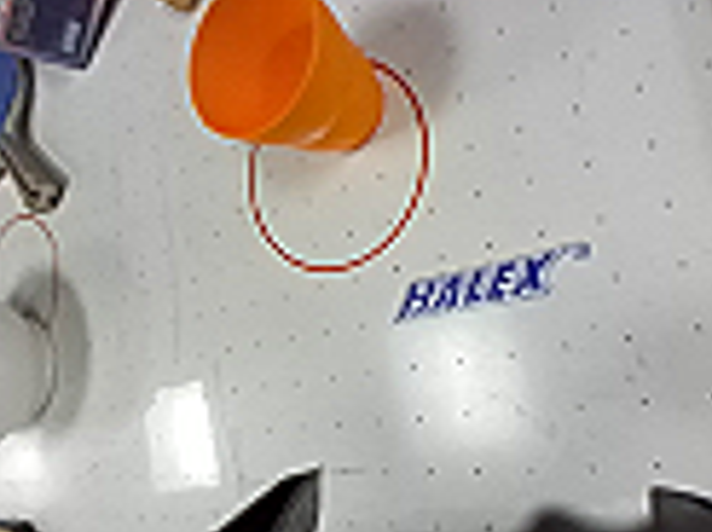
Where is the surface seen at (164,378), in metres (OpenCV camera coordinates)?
(-0.133, 0.080, 0.383)

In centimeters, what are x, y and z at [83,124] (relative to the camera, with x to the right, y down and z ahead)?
(-22.1, -11.6, 45.0)

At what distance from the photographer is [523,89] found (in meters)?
0.236

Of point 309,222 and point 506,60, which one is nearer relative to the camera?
point 506,60

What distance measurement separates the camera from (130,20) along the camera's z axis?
420mm

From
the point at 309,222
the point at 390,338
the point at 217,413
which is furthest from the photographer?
the point at 217,413

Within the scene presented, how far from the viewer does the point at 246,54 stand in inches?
10.57

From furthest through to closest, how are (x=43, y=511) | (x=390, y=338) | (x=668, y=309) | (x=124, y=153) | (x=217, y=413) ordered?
(x=43, y=511) → (x=124, y=153) → (x=217, y=413) → (x=390, y=338) → (x=668, y=309)

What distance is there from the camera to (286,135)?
0.764 ft

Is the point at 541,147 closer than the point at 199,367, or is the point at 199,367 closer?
the point at 541,147

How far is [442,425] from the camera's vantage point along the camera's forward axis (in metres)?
0.252

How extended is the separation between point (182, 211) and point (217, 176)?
4.0 centimetres

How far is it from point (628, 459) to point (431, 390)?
0.092 metres

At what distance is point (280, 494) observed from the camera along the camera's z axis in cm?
10.4

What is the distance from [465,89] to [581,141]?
0.210 feet

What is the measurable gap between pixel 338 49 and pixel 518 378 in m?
0.164

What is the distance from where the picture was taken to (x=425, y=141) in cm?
26.4

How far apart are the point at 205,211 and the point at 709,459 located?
0.311 meters

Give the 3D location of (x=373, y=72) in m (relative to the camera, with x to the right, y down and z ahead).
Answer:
(0.009, -0.101, 0.273)

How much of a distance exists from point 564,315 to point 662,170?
7.1 cm

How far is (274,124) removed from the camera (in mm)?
219

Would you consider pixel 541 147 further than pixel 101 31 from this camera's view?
No

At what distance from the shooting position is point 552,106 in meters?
0.227
